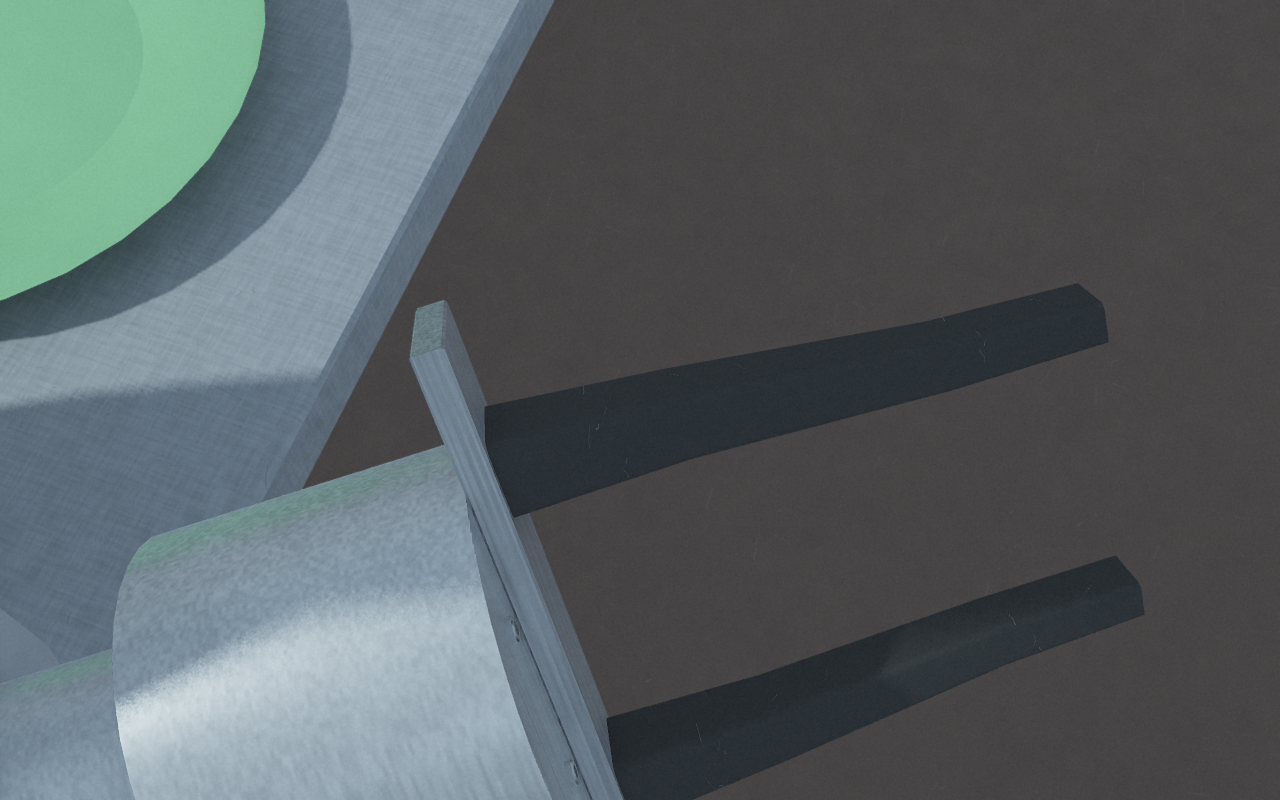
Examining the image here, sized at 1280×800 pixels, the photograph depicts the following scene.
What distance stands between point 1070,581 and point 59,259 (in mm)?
336

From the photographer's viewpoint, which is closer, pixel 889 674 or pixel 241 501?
pixel 889 674

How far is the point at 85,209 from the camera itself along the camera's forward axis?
1.442 ft

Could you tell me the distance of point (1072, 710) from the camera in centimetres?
130.1

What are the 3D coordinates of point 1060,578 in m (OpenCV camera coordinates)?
(0.085, 0.036, 0.257)

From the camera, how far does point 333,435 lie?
1.427 meters

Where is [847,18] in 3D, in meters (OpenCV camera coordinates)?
(0.280, -0.515, 1.705)

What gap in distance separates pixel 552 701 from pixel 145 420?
0.781ft

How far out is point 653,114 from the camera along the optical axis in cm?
163.1

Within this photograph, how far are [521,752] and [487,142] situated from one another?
1465mm

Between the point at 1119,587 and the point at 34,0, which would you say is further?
the point at 34,0

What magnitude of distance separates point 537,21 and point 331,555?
359mm

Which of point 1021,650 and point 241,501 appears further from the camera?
point 241,501

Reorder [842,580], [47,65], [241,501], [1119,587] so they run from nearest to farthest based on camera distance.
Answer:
[1119,587] → [241,501] → [47,65] → [842,580]

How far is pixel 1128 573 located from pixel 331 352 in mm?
274

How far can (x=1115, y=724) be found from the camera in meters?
1.295

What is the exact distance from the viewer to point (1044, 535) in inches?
54.50

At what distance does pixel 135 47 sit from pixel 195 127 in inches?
2.41

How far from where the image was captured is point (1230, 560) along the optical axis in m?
1.374

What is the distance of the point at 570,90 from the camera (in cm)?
164.6

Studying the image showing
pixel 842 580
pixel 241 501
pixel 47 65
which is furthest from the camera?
pixel 842 580

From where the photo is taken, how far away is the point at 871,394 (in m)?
0.223

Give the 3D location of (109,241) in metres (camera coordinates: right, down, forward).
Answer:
(-0.177, -0.053, 0.422)
